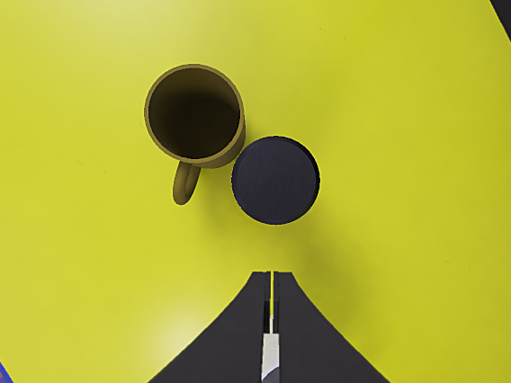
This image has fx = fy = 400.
Prompt: Do you need to move left to be aligned with the mug at pixel (195, 122)? Format: JSON
Response: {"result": true}

Prompt: To point my fingers straight at the can, up or down in my image? Format: JSON
Response: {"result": "up"}

Prompt: From the fingertips, how far forward (along the gripper axis) is the can in centimeters? Format: JSON
Response: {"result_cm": 13}

Prompt: how do i move the hand so it points straight at point (9, 187), left/right and up/down
(Unit: centimeters) Format: JSON Use signs: + is left and up.
Response: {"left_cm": 26, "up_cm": 1}

Prompt: How far is point (13, 30) from my fingertips in centimeters? Format: JSON
Response: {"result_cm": 40}

Prompt: how far is the hand from point (248, 92) at the finger tips
(Unit: centimeters) Format: JSON
Response: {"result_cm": 29}

Prompt: Would a 10 cm advance of the TCP along its approach vector fall short of the mug at pixel (195, 122)? Format: JSON
Response: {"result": true}

Prompt: With 10 cm more along my pointing direction, would I still be short of point (9, 187)? Format: JSON
Response: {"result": true}

